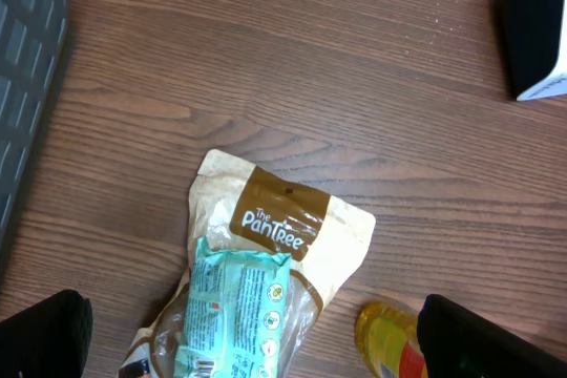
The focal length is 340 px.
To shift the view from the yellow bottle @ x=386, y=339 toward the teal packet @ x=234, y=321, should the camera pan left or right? left
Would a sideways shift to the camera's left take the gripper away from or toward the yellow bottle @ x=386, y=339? away from
